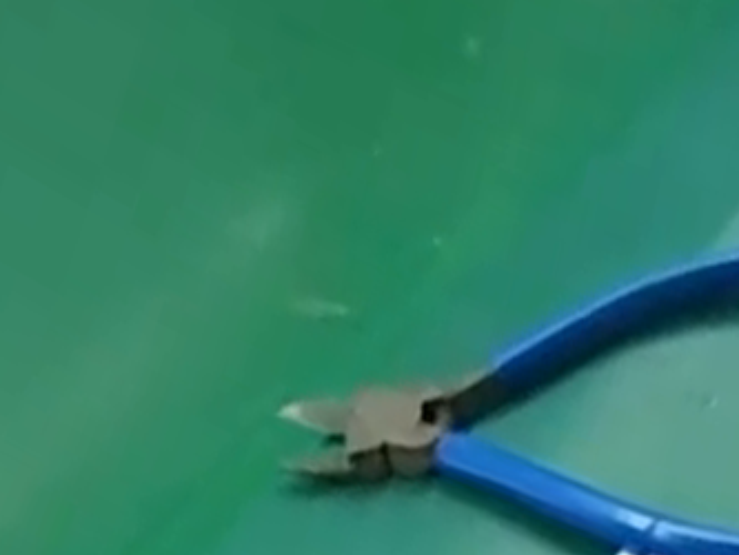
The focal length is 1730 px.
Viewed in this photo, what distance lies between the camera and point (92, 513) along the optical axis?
3.681 ft

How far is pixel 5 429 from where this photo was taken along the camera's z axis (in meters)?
1.09

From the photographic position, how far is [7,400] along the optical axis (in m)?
1.08

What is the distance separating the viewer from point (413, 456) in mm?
404

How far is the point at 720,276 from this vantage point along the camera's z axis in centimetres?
43.8

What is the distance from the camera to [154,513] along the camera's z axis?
1.13 m

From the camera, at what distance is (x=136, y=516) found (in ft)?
3.70
